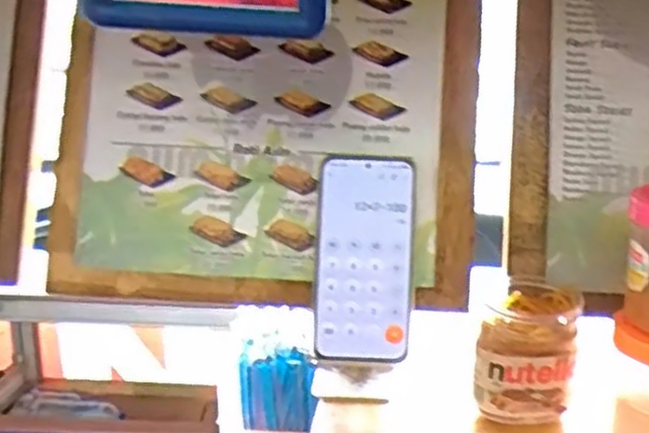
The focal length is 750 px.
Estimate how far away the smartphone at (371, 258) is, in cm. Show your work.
Edges: (367, 156), (360, 361)
Physical size parallel to the image plane ≈ 16.3 cm
Size in the image = √((367 - 360)² + (361 - 156)²) = 205 px
Depth = focal length × physical size / size in the image = 750 × 16.3 / 205 = 59.6 cm
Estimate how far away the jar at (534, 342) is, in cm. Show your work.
Edges: (526, 278), (526, 424)
Physical size parallel to the image plane ≈ 11.2 cm
Size in the image = 424 - 278 = 146 px
Depth = focal length × physical size / size in the image = 750 × 11.2 / 146 = 57.5 cm
